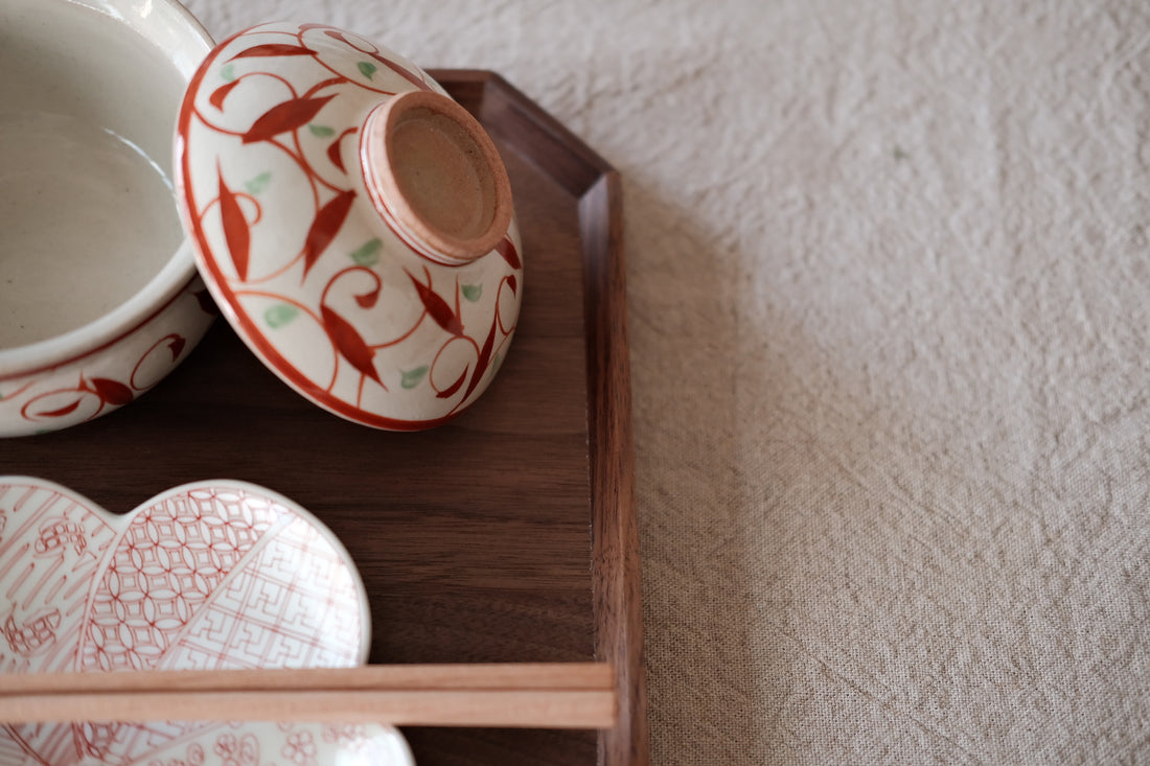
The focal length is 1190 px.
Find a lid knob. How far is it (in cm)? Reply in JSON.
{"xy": [436, 176], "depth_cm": 32.2}
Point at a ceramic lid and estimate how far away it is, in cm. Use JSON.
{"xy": [348, 224], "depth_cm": 30.7}
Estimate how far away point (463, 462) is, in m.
0.361
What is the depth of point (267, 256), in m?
0.303
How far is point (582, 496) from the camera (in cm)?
36.3
